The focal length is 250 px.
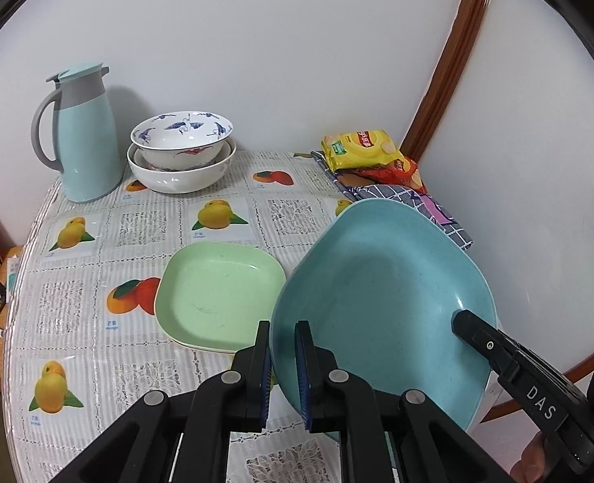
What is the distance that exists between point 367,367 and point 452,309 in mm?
79

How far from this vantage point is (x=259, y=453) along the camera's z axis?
177 millimetres

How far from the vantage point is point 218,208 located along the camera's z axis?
38.0 cm

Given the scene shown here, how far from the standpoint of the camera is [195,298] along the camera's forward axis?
268mm

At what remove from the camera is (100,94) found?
247 mm

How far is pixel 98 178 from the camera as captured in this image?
320 millimetres

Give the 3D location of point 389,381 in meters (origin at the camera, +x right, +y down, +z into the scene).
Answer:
(0.057, 0.081, 0.125)

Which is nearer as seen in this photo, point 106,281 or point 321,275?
point 321,275

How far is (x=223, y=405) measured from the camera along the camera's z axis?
59 mm

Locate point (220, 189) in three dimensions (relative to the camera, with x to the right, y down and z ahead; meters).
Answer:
(-0.134, -0.094, 0.426)

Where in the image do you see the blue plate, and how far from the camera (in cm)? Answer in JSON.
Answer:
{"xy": [384, 303], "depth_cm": 15.1}

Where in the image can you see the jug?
(83, 133)

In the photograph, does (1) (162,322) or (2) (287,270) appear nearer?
(1) (162,322)

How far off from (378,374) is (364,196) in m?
0.385

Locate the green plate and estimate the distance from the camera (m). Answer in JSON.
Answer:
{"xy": [217, 295], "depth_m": 0.279}

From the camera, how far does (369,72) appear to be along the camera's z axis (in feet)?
1.691

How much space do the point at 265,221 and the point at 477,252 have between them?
0.600m

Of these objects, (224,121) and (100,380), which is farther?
(224,121)

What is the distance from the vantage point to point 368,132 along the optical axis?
546mm

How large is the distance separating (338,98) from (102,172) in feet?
1.791
